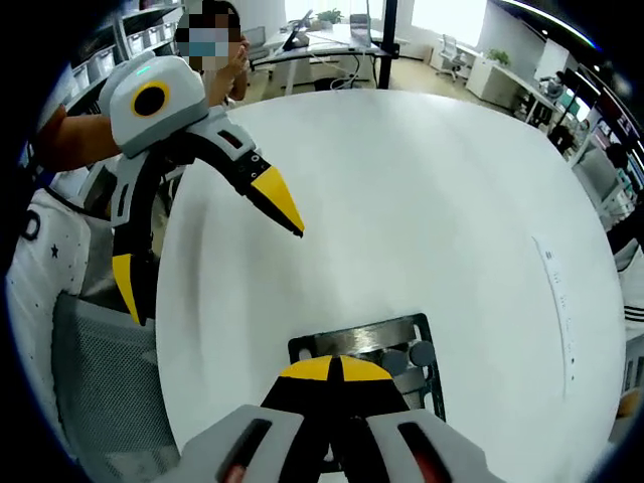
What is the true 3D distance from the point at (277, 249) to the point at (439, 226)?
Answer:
198mm
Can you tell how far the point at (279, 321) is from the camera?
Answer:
202mm
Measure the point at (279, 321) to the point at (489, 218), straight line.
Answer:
312mm
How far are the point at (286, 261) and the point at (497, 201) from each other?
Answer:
333mm
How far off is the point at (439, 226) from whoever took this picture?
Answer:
242mm
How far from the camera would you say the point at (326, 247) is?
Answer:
234mm
